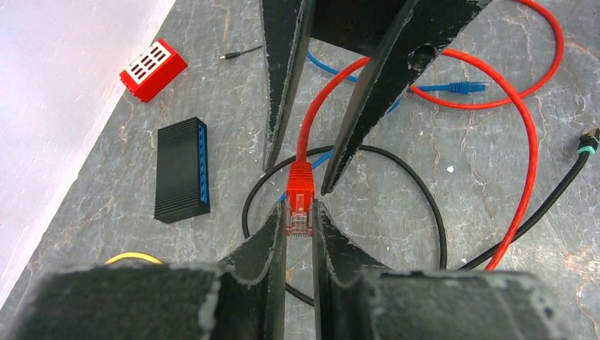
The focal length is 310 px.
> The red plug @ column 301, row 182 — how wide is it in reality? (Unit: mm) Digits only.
12
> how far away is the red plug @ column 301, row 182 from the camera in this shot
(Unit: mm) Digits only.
147
